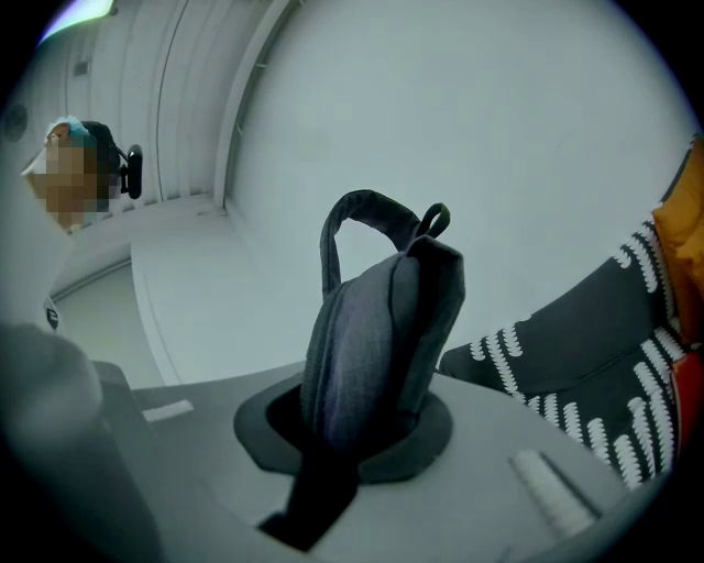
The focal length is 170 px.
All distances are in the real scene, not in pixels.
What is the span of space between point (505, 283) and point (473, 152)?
1.526ft

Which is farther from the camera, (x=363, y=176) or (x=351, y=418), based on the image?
(x=363, y=176)

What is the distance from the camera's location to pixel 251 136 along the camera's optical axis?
1035mm

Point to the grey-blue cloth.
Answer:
(369, 340)

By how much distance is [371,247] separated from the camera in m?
0.766

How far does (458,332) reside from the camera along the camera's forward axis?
636 millimetres

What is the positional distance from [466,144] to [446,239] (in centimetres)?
34.3

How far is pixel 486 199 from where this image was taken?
428 millimetres

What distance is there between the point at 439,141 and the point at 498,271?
505 mm

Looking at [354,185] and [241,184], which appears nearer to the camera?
[354,185]

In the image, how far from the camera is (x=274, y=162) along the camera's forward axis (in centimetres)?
96.5

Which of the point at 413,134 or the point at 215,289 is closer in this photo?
the point at 413,134

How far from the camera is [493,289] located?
0.505 meters

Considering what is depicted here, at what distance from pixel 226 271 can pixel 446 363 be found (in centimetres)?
178.1

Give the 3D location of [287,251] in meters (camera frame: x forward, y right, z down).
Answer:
(1.132, -0.445, -0.191)

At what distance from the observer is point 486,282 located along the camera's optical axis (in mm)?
514

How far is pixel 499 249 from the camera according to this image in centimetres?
45.1

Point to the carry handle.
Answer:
[364,213]

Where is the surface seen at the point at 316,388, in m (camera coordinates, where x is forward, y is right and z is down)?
(0.065, -0.015, 0.049)
